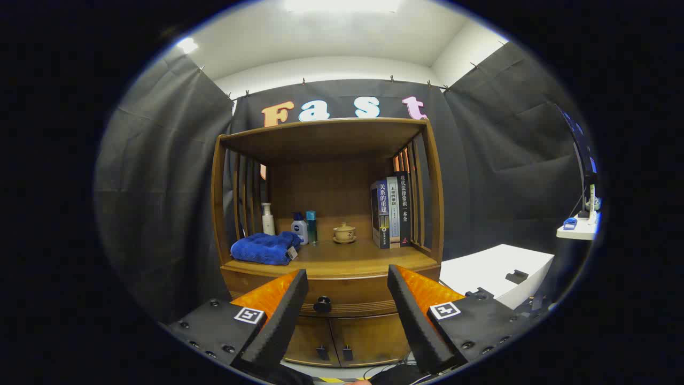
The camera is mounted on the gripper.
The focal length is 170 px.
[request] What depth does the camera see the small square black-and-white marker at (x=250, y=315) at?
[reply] 58mm
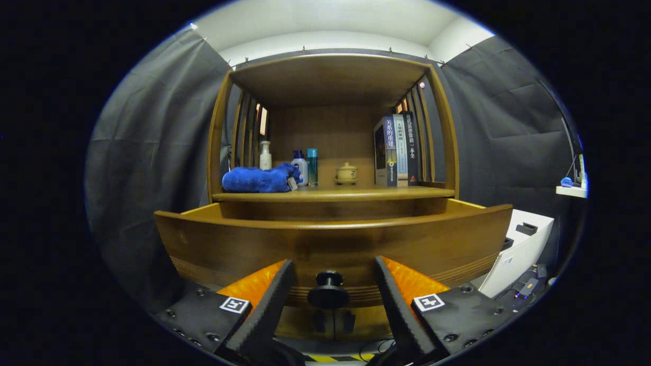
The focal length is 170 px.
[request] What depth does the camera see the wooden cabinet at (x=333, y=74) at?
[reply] 428mm
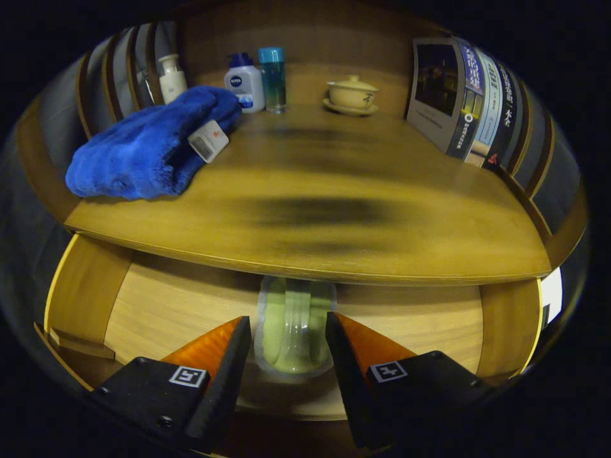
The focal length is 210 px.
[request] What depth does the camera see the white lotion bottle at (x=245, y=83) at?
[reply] 230mm
